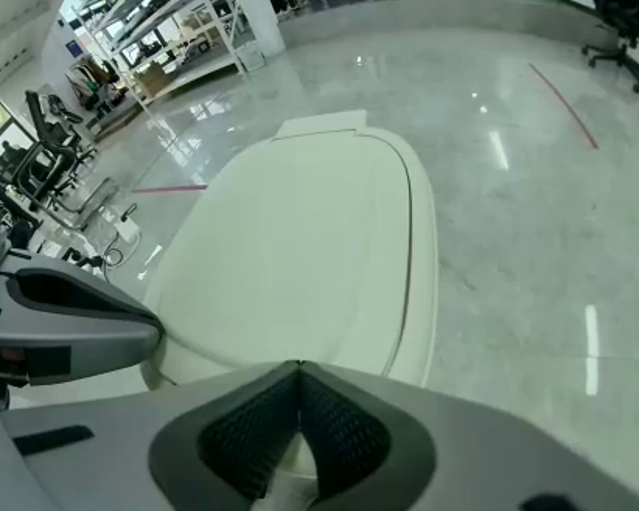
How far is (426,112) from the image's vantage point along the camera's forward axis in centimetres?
83.3

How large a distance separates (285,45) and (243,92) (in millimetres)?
1219

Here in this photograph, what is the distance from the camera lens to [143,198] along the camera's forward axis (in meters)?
1.114

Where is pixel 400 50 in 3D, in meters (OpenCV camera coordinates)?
(0.599, -1.437, 1.303)

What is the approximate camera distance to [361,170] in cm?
18.3

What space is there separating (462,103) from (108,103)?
22.594ft

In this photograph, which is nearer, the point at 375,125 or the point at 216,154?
the point at 375,125

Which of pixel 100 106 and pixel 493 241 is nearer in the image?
pixel 493 241

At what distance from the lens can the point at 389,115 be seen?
0.878 m

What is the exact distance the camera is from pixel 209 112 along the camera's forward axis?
1.551 m

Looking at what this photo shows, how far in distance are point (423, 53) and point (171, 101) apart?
297.4cm

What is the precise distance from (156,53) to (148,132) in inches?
46.00

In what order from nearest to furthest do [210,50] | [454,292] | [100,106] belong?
[454,292], [210,50], [100,106]

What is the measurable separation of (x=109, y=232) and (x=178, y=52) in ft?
11.758

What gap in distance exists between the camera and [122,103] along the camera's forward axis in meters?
3.587

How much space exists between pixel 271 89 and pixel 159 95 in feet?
7.258

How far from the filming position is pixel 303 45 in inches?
78.23

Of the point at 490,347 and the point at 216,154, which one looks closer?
the point at 490,347

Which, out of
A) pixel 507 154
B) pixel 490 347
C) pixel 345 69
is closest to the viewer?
pixel 490 347

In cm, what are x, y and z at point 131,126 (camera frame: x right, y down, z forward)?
(-273.1, -190.9, 255.4)

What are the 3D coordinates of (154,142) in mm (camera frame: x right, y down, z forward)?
(-1414, -990, 1628)

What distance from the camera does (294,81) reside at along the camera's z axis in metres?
1.387

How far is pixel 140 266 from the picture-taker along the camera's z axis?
80.8cm
